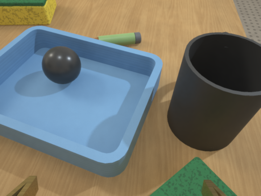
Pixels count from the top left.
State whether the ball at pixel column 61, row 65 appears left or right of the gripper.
left
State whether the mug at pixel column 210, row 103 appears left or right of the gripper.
right
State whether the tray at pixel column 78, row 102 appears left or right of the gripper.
left
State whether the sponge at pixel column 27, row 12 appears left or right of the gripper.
left
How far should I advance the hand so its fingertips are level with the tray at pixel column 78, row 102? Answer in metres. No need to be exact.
roughly 0.12 metres
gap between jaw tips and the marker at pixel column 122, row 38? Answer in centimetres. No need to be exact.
roughly 22 centimetres
